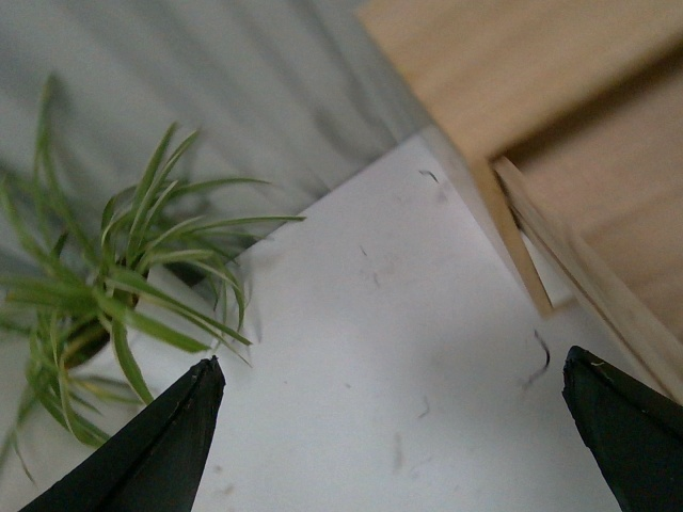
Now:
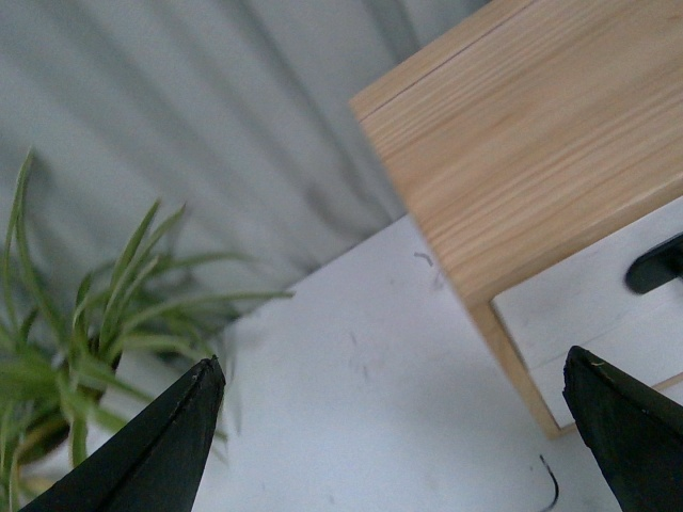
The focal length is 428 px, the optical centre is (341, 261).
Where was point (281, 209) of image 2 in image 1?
[290, 132]
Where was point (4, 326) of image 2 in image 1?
[41, 251]
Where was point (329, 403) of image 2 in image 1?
[343, 309]
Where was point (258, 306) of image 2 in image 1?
[272, 231]
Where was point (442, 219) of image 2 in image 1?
[447, 98]
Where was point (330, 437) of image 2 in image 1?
[345, 337]
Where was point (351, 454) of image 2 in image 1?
[365, 349]
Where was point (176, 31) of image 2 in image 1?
out of view
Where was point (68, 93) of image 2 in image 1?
[84, 11]
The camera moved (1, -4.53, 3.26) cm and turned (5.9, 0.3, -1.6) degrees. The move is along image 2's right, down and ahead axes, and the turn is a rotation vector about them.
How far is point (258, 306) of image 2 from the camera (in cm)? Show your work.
In image 1: (272, 231)
Lens distortion: small
Corrected for the turn = (272, 231) rotated by (-5.9, -0.3, 1.6) degrees = (270, 273)
Parallax in y = 273 - 306 = -33 px
Pixels from centre = 273 - 261 = 12 px
Depth = (focal length * move down - pixels from centre * move ahead) / parallax = (428 * (-4.53) - 12 * 3.26) / (-33) = (-1938.84 - 39.12) / (-33) = -1977.96 / (-33) = 59.9 cm
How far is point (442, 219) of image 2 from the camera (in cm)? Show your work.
In image 1: (447, 98)
Lens distortion: small
Corrected for the turn = (447, 98) rotated by (-5.9, -0.3, 1.6) degrees = (445, 150)
Parallax in y = 150 - 219 = -69 px
Pixels from centre = 150 - 261 = -111 px
Depth = (focal length * move down - pixels from centre * move ahead) / parallax = (428 * (-4.53) - (-111) * 3.26) / (-69) = (-1938.84 - (-361.86)) / (-69) = -1576.98 / (-69) = 22.9 cm
